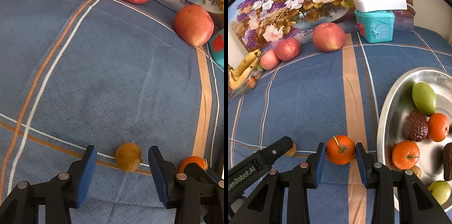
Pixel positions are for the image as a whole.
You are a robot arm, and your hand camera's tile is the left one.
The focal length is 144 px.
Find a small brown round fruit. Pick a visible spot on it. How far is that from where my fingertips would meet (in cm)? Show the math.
Where the fingertips would meet: pixel (121, 148), depth ≈ 13.1 cm
Small brown round fruit: pixel (128, 156), depth ≈ 11.3 cm
Forward = object depth − fingertip depth = 11.3 − 13.1 = -1.8 cm
Right of the fingertips ≈ 0.6 cm
Down from the fingertips ≈ 0.3 cm
Distance = √(forward² + right² + down²) = √((-1.8)² + 0.6² + 0.3²) = 1.9 cm
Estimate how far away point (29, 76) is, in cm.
11.5
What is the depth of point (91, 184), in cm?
11.4
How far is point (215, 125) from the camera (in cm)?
18.7
